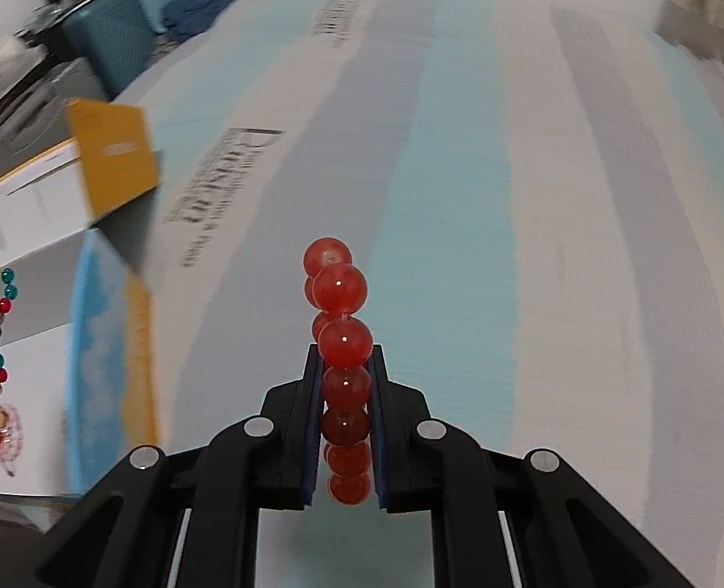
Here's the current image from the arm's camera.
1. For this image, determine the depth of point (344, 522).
About 249mm from the camera.
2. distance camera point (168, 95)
613mm.
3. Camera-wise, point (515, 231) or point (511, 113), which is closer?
Point (515, 231) is closest.
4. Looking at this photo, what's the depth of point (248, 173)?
Its depth is about 455mm.
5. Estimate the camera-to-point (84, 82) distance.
I'd estimate 617mm.
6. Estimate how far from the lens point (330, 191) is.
Point (330, 191) sits about 424mm away.
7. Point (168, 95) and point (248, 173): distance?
approx 388mm
